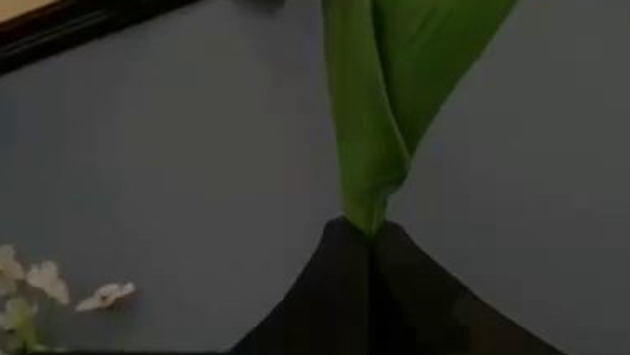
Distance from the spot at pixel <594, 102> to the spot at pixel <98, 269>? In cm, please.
~37.5 cm
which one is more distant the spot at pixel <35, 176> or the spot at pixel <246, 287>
That's the spot at pixel <35, 176>.
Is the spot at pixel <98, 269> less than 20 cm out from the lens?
No.
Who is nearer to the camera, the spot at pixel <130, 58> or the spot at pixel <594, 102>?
Going with the spot at pixel <594, 102>.
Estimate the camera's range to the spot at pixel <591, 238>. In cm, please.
Somewhere near 32.6 cm.
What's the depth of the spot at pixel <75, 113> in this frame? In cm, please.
About 49.4 cm.
